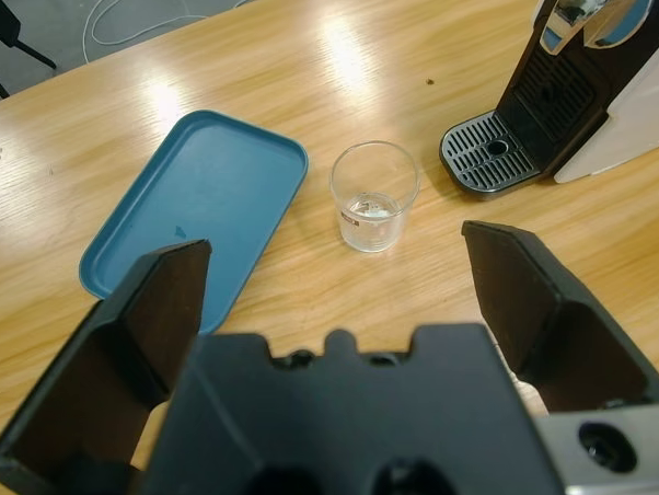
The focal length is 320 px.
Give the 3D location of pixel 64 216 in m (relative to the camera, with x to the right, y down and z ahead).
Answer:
(-0.301, -0.035, 0.371)

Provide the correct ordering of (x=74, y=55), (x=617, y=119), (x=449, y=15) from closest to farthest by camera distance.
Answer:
(x=617, y=119), (x=449, y=15), (x=74, y=55)

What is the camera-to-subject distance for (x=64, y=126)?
1.374 ft

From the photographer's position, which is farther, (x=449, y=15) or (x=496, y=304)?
(x=449, y=15)

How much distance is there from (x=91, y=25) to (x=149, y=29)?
346 mm

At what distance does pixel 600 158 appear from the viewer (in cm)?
30.2

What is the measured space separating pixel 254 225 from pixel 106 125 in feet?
0.806

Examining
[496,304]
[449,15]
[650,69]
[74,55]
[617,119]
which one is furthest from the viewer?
[74,55]

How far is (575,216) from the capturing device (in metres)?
0.321

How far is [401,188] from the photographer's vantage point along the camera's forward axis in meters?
0.318

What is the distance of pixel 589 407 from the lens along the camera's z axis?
0.067m

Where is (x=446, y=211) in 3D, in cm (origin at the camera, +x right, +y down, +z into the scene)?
(12.0, -3.6, 33.4)

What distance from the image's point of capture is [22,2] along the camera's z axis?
1819 millimetres

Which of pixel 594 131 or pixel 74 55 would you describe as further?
pixel 74 55

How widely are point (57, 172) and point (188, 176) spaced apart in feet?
0.555

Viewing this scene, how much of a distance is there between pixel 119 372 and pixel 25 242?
0.413 m

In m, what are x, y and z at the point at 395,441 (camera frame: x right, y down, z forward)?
(0.009, 0.025, 0.041)

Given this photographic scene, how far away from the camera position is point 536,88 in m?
0.281

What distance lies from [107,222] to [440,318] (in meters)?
0.354

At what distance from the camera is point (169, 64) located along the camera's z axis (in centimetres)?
44.2

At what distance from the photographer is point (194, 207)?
359 millimetres

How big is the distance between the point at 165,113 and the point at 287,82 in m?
0.155
